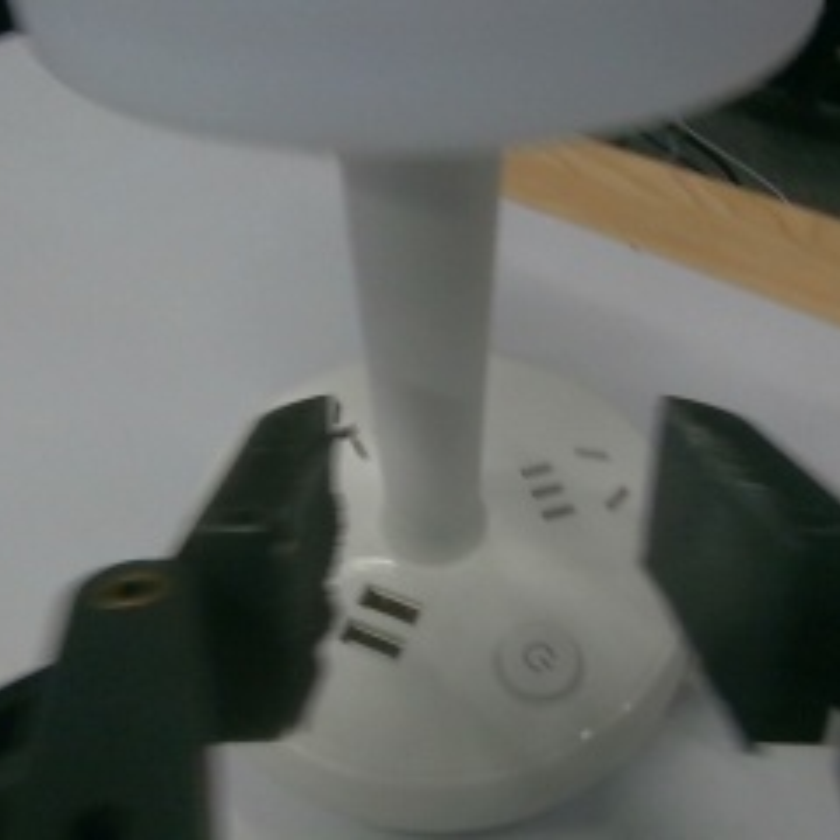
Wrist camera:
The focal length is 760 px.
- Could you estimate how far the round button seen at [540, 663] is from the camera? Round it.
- 15cm
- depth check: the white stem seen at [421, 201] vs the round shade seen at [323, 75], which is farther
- the white stem
